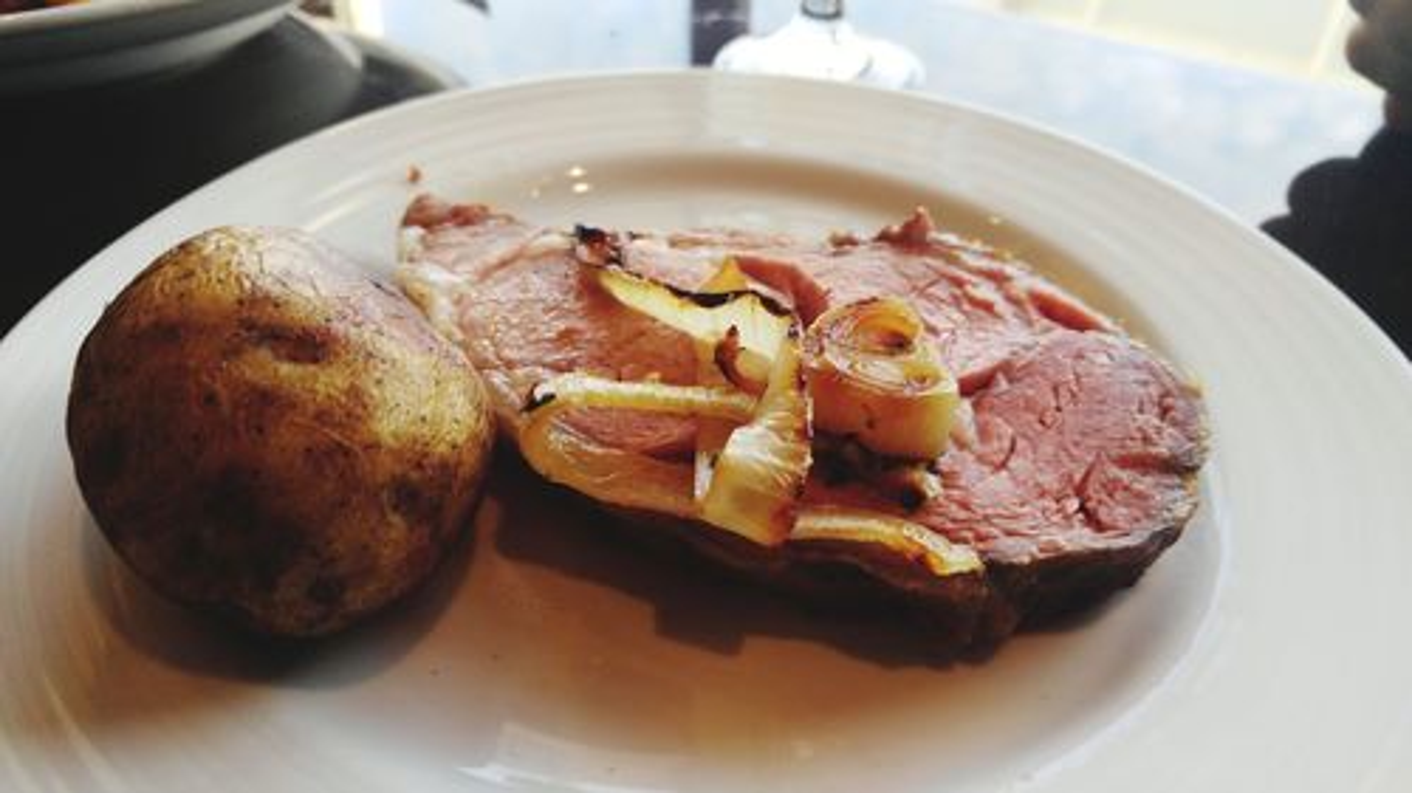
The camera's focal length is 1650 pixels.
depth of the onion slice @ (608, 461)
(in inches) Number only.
12.7
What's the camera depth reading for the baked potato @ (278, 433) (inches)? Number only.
11.3
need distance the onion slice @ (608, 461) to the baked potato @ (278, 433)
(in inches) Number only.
2.6
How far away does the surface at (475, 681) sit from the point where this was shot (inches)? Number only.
12.3
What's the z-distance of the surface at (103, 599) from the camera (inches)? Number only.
12.0
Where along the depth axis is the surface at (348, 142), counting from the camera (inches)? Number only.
16.6
